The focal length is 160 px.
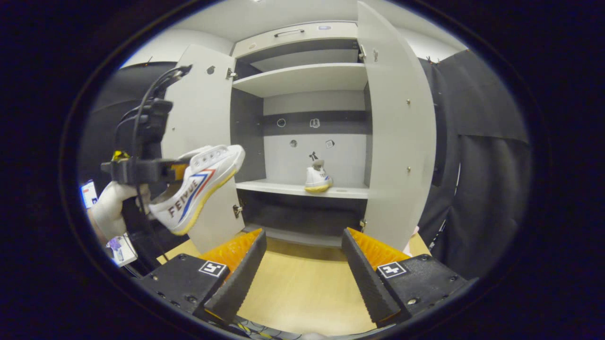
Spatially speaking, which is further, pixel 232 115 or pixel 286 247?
pixel 286 247

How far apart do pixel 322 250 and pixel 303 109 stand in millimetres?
701

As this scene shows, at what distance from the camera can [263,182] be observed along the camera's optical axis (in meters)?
0.582

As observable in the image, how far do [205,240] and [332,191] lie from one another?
0.438m

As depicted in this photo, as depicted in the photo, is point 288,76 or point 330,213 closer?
point 288,76

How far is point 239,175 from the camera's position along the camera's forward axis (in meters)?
0.544

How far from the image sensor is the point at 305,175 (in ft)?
2.324

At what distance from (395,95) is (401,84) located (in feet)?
0.101

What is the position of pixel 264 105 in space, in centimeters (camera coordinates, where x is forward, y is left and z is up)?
(66.3, 19.6, 38.8)

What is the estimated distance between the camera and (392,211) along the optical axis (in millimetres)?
213

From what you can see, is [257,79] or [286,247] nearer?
[257,79]

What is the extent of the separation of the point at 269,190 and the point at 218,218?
20.8cm

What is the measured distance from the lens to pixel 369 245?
0.351 feet

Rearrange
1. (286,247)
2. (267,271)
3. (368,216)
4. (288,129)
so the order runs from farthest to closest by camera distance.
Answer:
(288,129) → (286,247) → (267,271) → (368,216)

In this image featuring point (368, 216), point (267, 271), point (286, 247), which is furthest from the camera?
point (286, 247)

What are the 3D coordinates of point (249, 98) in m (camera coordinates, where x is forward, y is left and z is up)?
(0.547, 0.237, 0.369)

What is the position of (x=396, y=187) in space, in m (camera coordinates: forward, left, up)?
(0.206, -0.143, -0.024)

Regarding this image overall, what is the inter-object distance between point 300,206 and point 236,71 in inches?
30.21

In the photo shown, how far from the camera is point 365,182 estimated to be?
588 mm

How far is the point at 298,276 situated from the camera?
41.6 centimetres

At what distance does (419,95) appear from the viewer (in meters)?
0.109

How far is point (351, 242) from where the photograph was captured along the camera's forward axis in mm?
117

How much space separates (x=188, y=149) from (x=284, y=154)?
1.474 feet
